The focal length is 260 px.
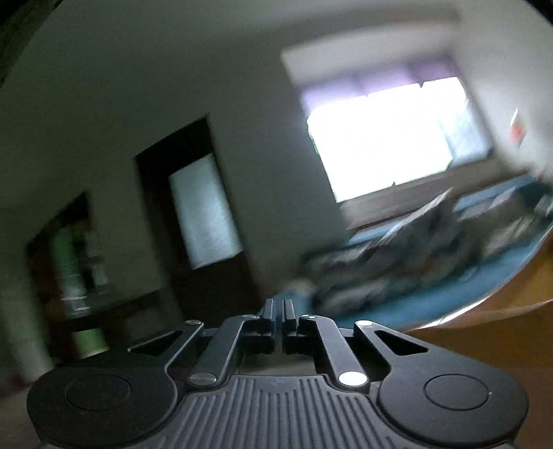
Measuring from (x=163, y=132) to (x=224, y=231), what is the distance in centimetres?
114.9

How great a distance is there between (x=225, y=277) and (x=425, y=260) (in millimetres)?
1642

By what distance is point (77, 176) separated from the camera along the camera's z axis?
2.45 metres

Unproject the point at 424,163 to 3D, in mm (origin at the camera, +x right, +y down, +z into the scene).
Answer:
(1522, -820, 2262)

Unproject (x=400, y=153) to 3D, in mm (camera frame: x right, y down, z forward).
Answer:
(1263, -921, 2320)

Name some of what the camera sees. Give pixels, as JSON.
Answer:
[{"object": "tan garment", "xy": [484, 331]}]

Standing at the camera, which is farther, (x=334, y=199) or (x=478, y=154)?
(x=478, y=154)

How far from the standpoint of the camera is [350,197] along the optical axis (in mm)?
2485

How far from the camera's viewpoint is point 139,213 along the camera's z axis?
222.0 cm

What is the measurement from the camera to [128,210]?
2254mm

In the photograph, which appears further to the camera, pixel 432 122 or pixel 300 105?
pixel 432 122

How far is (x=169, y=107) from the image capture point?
2.08m

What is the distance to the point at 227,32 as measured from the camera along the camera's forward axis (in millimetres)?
1904

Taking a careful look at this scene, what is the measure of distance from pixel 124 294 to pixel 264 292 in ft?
5.09

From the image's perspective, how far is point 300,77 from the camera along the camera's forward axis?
2315 mm

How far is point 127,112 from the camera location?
2191 mm

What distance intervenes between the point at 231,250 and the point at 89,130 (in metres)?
2.39
